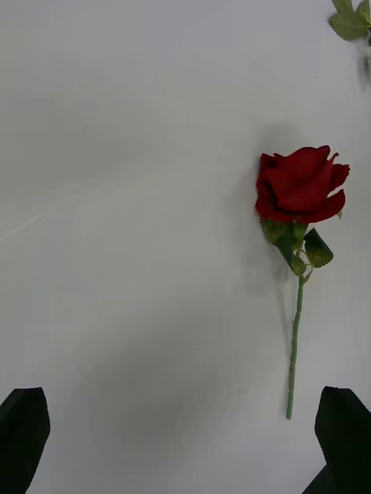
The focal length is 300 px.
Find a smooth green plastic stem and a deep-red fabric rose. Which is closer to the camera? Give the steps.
Smooth green plastic stem: pixel (291, 381), depth ≈ 35.6 cm
Deep-red fabric rose: pixel (303, 184), depth ≈ 28.1 cm
Compare the depths: 28.1 < 35.6
Closer: deep-red fabric rose
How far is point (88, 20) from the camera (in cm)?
24.0
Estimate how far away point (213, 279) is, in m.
0.302
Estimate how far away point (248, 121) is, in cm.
31.9
